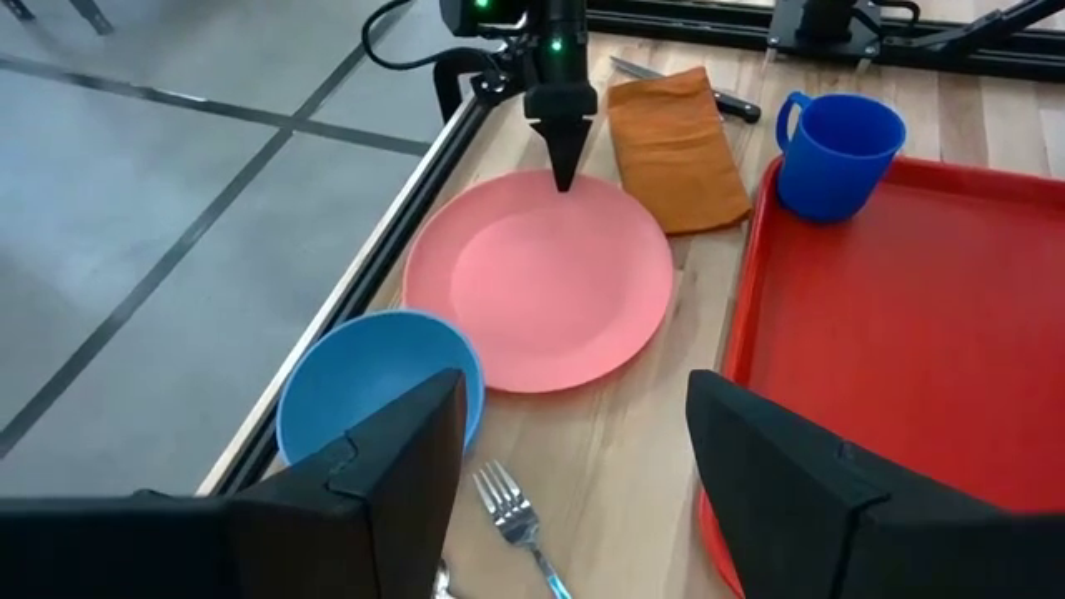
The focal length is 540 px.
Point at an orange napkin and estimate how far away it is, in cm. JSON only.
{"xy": [671, 143], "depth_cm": 59.9}
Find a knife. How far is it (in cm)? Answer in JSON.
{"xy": [734, 107], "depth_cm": 62.3}
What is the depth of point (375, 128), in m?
2.024
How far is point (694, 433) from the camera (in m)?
0.102
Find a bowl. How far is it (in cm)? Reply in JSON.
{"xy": [386, 350], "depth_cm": 43.8}
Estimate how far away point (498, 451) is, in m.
0.427
